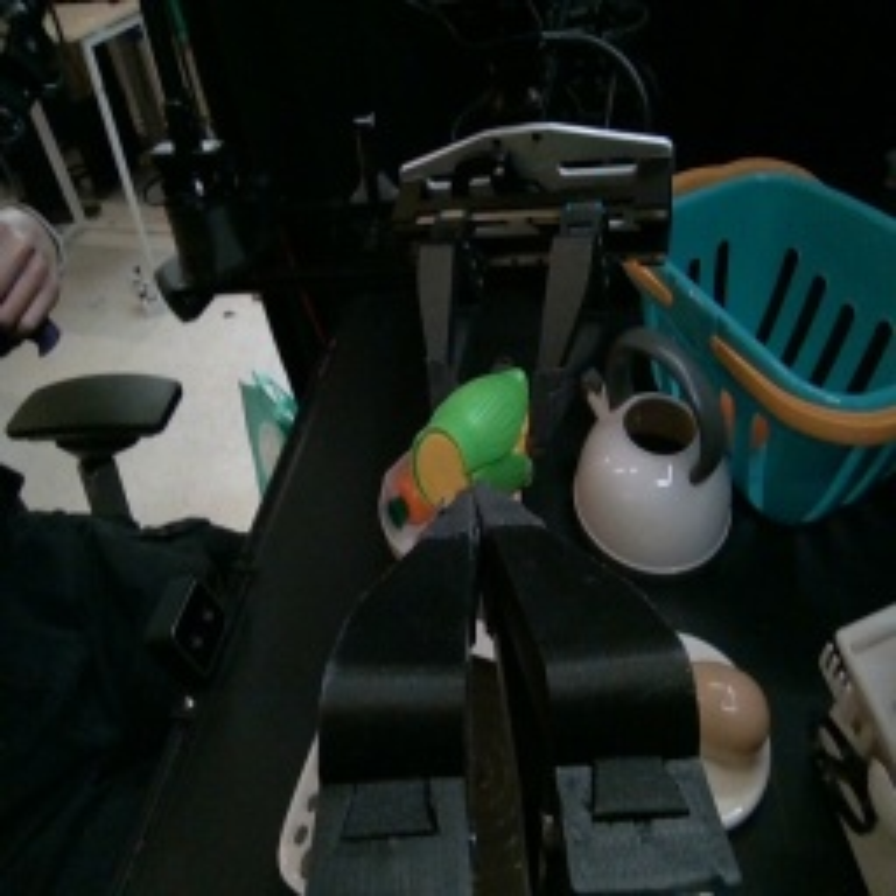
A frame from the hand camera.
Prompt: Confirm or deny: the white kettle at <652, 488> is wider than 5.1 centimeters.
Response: Yes.

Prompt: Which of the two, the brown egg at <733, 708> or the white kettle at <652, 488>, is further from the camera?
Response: The white kettle is the farther one.

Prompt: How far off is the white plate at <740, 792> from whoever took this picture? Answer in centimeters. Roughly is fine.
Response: Roughly 31 centimeters from the viewpoint.

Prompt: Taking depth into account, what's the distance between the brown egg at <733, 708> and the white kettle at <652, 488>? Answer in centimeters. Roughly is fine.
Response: 12 centimeters or so.

